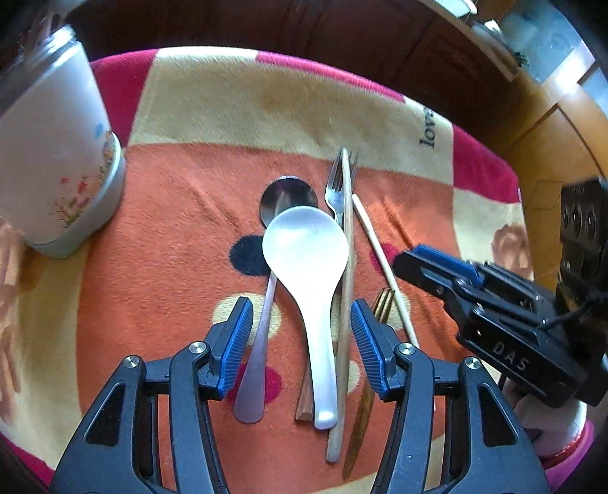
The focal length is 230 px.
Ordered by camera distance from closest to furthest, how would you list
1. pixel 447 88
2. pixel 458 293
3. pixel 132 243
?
pixel 458 293
pixel 132 243
pixel 447 88

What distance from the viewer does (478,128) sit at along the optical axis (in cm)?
78.7

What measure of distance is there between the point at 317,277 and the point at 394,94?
21.4 centimetres

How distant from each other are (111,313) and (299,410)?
0.420 ft

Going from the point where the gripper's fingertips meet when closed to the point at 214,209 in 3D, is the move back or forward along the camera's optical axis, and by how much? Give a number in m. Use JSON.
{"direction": "forward", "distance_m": 0.019}

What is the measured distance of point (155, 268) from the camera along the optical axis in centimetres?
12.4

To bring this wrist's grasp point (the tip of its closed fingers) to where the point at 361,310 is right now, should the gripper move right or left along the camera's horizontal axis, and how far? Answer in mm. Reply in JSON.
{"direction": "right", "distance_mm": 29}

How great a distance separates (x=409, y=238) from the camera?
0.19m

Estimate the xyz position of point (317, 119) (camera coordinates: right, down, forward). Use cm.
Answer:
(1.5, -11.5, 18.5)

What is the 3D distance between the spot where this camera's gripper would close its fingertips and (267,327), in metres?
0.02

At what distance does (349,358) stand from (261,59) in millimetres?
249

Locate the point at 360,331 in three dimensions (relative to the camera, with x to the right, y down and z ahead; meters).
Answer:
(0.027, 0.038, 0.099)

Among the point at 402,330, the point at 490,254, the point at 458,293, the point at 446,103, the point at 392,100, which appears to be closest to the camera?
the point at 458,293

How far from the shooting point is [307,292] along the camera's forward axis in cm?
13.5

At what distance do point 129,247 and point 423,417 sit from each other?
169mm

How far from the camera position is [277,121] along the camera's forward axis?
0.580 ft

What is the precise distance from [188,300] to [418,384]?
12.4cm

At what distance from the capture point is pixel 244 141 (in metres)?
0.17

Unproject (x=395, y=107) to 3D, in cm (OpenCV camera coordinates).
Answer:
(9.9, -14.8, 19.8)

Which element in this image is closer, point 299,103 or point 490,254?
point 299,103

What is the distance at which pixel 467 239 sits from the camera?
0.23 metres

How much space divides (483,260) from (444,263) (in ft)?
0.57

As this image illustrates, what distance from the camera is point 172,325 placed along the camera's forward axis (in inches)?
4.59

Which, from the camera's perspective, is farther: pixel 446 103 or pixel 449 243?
pixel 446 103

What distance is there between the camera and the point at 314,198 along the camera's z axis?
0.532 feet

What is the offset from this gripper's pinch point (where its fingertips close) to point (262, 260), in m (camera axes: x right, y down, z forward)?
(-0.024, -0.027, 0.018)

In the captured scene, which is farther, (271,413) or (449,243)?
(449,243)
